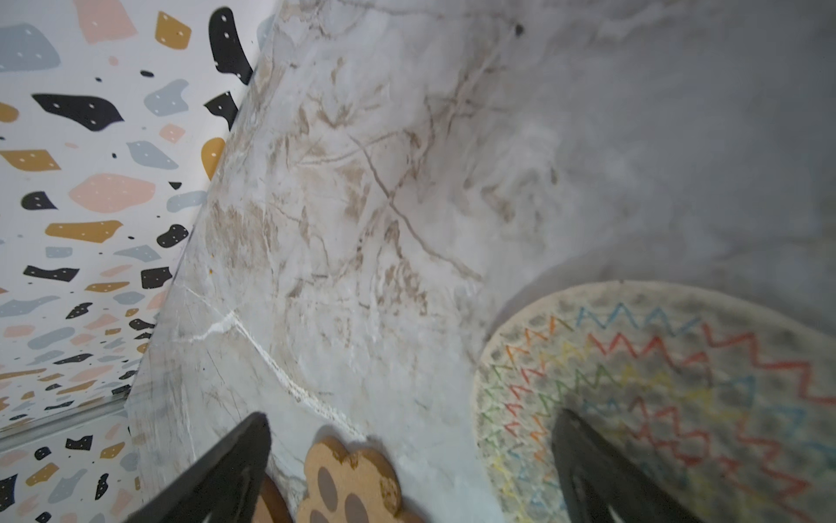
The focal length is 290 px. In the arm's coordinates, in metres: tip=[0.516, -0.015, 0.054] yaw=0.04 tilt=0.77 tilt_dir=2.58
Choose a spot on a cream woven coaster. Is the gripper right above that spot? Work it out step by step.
Cream woven coaster: pixel (655, 385)
Spot straight below the gripper: (464, 382)
Offset right in the picture ≈ 0.061 m
Offset up in the picture ≈ 0.019 m
Picture right, in the arm's axes = (cos(yaw), sin(yaw)) = (cos(0.04), sin(0.04)) = (0.999, 0.040)
Picture up, in the arm's axes = (-sin(yaw), cos(yaw)) = (-0.040, 0.999)
Move = offset right × picture right + offset up × picture up = 0.061 × (0.999, 0.040) + 0.019 × (-0.040, 0.999) = (0.060, 0.021) m
Goal = tip + move = (0.516, -0.015) + (0.060, 0.021) = (0.576, 0.006) m
Distance to move = √(0.060² + 0.021²) = 0.064 m
Lined up (within 0.02 m)? 0.064 ≥ 0.02, so no
